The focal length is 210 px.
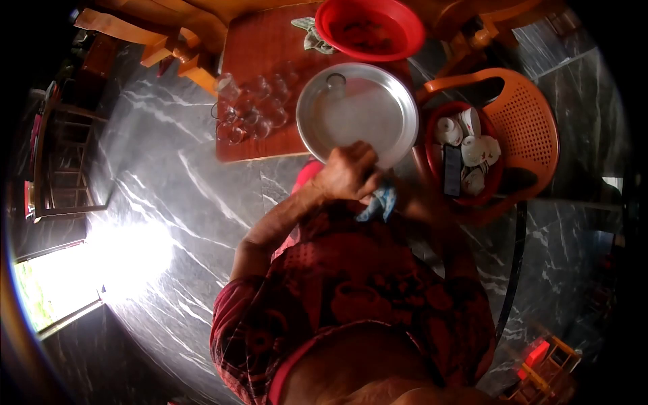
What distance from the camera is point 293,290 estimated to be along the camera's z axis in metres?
0.25

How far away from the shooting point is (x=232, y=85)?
18.99 inches

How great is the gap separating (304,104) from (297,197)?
0.29 metres

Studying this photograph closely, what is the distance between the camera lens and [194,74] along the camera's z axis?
648 mm

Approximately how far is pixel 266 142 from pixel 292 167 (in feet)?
1.65

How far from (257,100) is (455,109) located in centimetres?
64.8

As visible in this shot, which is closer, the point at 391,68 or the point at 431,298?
the point at 431,298

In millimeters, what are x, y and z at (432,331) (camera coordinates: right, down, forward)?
(125, 147, 181)

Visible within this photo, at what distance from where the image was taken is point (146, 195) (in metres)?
1.07

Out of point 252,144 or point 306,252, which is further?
point 252,144

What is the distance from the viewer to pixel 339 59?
51.1 centimetres

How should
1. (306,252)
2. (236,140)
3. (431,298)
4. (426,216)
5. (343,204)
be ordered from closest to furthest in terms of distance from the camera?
(431,298) < (306,252) < (426,216) < (343,204) < (236,140)

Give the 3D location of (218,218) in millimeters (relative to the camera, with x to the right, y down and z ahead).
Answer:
(-560, 84, 1009)

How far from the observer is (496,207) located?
522mm

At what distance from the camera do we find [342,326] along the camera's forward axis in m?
0.18

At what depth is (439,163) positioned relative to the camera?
573 millimetres

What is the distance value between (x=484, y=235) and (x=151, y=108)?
2.49m

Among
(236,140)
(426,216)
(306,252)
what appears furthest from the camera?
(236,140)

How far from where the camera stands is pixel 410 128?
0.48 meters

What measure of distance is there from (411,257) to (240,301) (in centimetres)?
27.1

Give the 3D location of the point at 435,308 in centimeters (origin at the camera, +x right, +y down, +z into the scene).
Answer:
(14.5, 13.5, 21.4)

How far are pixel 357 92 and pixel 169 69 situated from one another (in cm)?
155.0

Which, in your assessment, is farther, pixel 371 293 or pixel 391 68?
pixel 391 68
